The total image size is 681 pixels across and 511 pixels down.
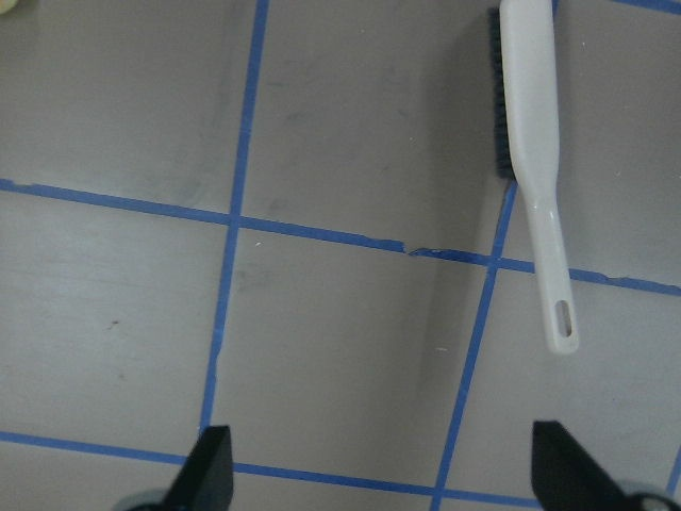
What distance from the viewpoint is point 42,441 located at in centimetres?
46.7

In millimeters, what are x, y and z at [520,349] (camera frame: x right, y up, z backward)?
(169, -87, -466)

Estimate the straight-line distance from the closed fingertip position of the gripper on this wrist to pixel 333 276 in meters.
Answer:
0.289

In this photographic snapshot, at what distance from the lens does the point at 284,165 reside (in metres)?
0.426

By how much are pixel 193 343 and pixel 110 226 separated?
0.416 feet

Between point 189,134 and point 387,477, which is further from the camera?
point 387,477

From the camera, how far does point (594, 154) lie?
432 mm

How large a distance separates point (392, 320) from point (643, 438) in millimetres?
283

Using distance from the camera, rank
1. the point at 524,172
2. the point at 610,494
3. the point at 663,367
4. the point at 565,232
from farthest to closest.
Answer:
the point at 663,367 → the point at 565,232 → the point at 524,172 → the point at 610,494

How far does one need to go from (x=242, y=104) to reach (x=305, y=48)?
0.231 ft

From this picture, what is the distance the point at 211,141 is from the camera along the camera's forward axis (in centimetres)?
41.9

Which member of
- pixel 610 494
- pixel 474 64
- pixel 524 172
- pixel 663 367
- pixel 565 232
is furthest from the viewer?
pixel 663 367

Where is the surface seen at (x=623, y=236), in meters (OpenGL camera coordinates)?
(0.255, 0.019, -0.448)

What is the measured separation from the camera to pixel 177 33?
401 millimetres

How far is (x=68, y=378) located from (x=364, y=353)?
275 millimetres

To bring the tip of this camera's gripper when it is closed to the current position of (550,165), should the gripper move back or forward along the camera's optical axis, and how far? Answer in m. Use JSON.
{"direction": "forward", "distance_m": 0.221}

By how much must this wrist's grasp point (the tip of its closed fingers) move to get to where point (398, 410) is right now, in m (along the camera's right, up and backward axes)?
(0.042, -0.089, -0.314)

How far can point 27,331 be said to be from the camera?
44.6 centimetres

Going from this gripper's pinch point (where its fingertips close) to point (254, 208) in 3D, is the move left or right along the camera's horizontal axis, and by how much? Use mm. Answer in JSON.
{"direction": "left", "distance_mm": 88}

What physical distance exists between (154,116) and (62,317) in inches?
7.86

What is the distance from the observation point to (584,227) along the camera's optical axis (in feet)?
1.460

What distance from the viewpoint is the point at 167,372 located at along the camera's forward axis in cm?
45.8

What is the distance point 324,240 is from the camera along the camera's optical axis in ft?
1.441

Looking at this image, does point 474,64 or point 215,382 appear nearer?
point 474,64

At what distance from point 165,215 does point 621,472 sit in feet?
1.668

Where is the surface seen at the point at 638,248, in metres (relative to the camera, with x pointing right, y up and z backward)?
(0.272, 0.008, -0.450)

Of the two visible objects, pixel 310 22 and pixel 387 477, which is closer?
pixel 310 22
